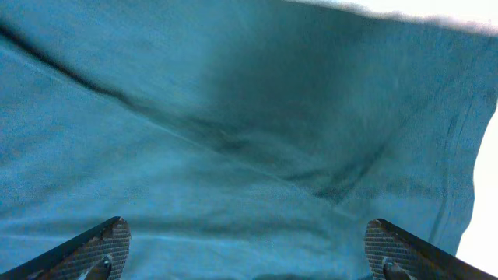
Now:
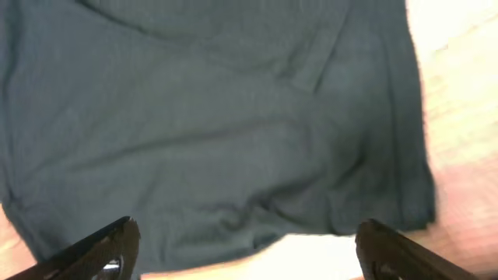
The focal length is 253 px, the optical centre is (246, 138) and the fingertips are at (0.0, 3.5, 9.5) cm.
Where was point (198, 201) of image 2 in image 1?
[192, 277]
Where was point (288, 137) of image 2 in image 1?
[312, 245]
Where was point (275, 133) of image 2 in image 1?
[298, 238]
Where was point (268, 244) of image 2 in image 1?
out of view
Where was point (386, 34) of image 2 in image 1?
[449, 178]
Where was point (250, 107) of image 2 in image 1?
[273, 213]
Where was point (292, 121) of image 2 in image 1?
[319, 231]
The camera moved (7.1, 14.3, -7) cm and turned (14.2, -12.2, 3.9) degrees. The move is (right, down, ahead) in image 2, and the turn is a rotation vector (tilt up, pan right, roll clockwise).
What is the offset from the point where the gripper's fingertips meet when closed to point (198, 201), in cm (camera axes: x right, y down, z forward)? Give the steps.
In image 1: (192, 277)
Lens distortion: small
Corrected for the turn = (192, 277) rotated by (-14.2, 12.2, -3.9) degrees = (255, 372)
Parallax in y = 372 - 201 = 171 px
Pixels from centre = 372 - 138 = 234 px
Depth = (focal length · move down - pixels from centre · move ahead) / parallax = (253 · 14.3 - 234 · (-7)) / 171 = (3617.9 - (-1638)) / 171 = 5255.9 / 171 = 30.7 cm
Right of the camera = (x - centre x) · depth / focal length = (198 - 246) · 30.7 / 253 = -5.8 cm
Down from the camera = (y - centre y) · depth / focal length = (201 - 138) · 30.7 / 253 = 7.6 cm
From the fingertips = (right, down, depth) - fingertips = (-5.8, 7.6, 30.7) - (0.0, 3.5, 9.5) = (-5.8, 4.1, 21.2) cm
Between the fingers? no
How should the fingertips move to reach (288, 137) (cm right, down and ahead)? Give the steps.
In image 1: (312, 245)
Lens distortion: small
Corrected for the turn = (312, 245) rotated by (-14.2, 12.2, -3.9) degrees = (403, 337)
Parallax in y = 337 - 137 = 200 px
Pixels from centre = 337 - 138 = 199 px
Depth = (focal length · move down - pixels from centre · move ahead) / parallax = (253 · 14.3 - 199 · (-7)) / 200 = (3617.9 - (-1393)) / 200 = 5010.9 / 200 = 25.1 cm
Right of the camera = (x - centre x) · depth / focal length = (288 - 246) · 25.1 / 253 = 4.2 cm
Down from the camera = (y - centre y) · depth / focal length = (137 - 138) · 25.1 / 253 = -0.1 cm
From the fingertips = (right, down, depth) - fingertips = (4.2, -0.1, 25.1) - (0.0, 3.5, 9.5) = (4.2, -3.6, 15.6) cm
Between the fingers? no
